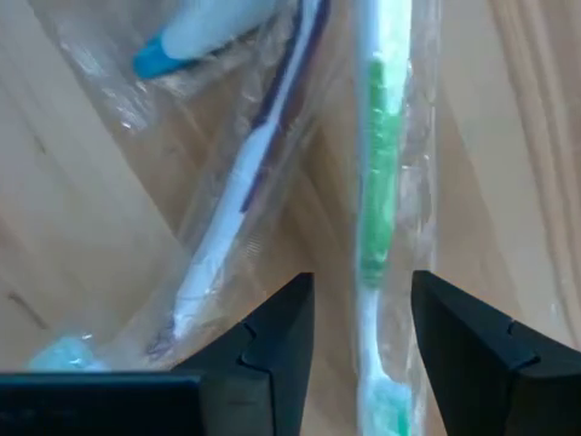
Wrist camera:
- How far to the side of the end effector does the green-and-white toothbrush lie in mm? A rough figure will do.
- Right 4 mm
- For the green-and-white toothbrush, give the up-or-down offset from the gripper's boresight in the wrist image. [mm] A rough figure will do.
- Up 40 mm
